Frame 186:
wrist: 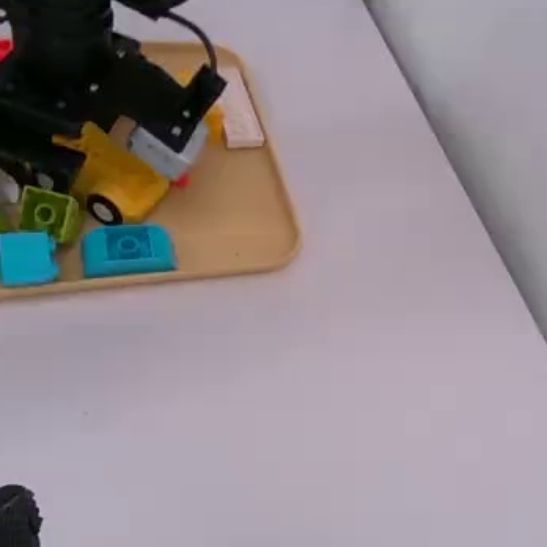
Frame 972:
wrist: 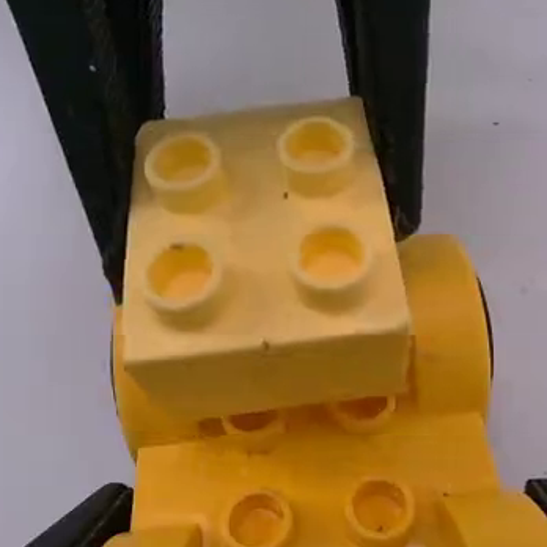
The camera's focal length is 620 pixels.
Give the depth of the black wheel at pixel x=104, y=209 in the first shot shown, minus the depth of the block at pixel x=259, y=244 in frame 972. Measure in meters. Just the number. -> 0.372
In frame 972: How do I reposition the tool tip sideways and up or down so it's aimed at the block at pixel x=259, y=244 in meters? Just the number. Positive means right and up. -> -0.009, +0.045
